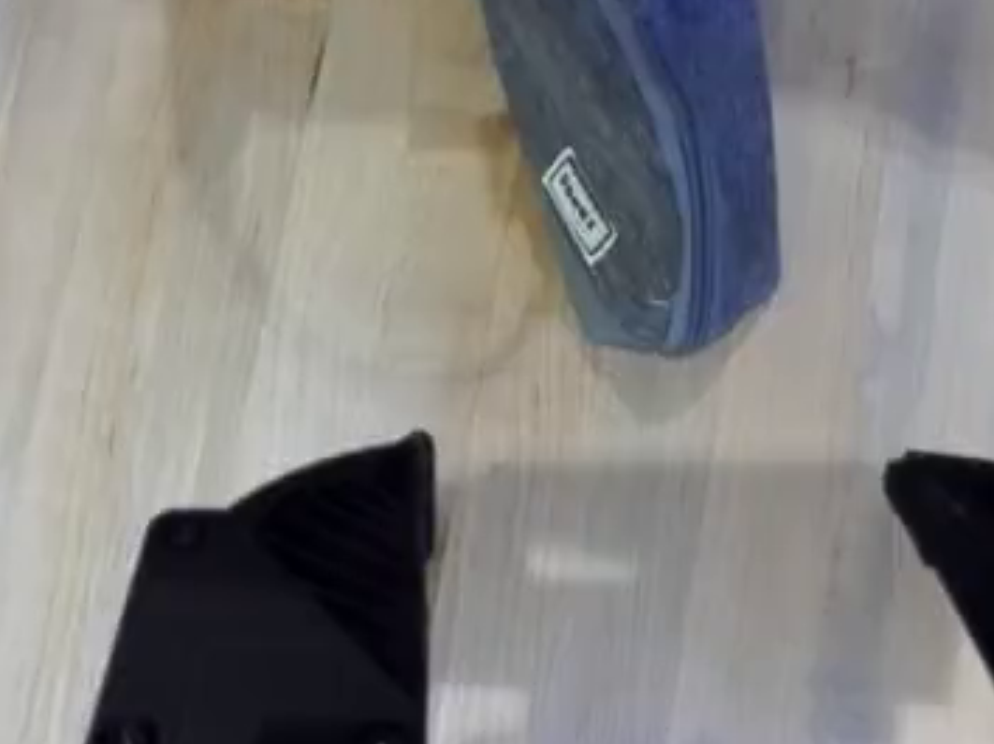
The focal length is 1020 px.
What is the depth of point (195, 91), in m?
0.437
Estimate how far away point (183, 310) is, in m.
0.424
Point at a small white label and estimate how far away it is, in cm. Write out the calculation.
Position in the image: (593, 234)
Edge pixels: (554, 160), (603, 255)
Size in pixels = sqrt((603 - 554)**2 + (255 - 160)**2) = 107 px
True size ~ 3.8 cm
Depth = focal length * true size / size in pixels = 1020 * 3.8 / 107 = 36.2 cm
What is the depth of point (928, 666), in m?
0.353
